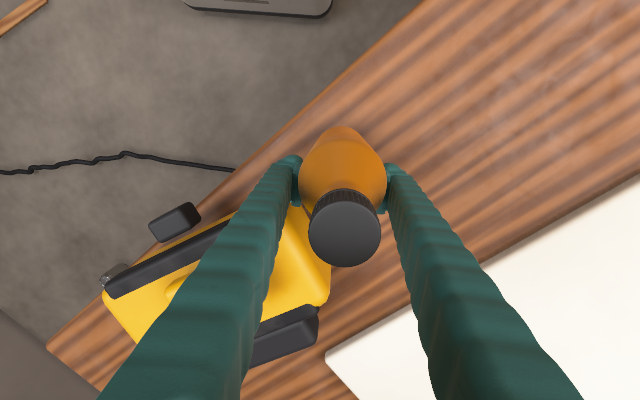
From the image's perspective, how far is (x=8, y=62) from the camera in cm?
117.2

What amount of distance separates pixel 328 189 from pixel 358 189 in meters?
0.017

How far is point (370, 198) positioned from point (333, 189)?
1.32 inches

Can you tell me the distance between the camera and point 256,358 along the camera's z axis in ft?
1.253

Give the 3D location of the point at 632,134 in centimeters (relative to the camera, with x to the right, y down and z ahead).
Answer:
(39.7, -8.3, 37.3)

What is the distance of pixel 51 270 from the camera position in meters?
1.452

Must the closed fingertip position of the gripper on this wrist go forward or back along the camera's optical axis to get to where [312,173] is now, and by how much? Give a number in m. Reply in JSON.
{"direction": "back", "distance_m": 0.100}

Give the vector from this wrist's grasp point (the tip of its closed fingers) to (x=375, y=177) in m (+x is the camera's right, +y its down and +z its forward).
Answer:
(0.018, 0.002, -0.102)

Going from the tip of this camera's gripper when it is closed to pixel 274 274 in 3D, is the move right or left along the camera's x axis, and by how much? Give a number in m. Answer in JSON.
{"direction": "left", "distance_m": 0.072}

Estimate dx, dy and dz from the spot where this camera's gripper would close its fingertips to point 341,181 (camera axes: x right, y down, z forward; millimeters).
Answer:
(-7, 6, -126)

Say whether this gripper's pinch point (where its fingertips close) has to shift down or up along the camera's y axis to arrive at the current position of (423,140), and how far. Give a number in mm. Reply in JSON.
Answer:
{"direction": "up", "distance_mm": 62}

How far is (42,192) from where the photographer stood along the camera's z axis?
4.365 feet

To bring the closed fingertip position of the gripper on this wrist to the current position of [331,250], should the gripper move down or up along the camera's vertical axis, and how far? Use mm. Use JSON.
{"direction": "down", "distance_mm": 41}

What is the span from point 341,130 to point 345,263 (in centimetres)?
19.5

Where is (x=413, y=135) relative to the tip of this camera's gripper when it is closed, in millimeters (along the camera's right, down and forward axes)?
(104, -68, 88)

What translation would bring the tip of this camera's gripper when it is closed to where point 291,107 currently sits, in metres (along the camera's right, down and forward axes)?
(-0.132, -0.347, 0.856)

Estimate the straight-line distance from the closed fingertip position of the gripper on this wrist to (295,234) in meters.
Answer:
0.081

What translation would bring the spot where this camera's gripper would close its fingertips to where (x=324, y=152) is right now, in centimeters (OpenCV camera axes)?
(-1.7, -1.6, -9.4)

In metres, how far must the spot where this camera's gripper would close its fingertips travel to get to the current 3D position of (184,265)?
0.205

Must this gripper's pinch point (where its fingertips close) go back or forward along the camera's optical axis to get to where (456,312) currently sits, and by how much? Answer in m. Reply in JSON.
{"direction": "back", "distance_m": 0.214}
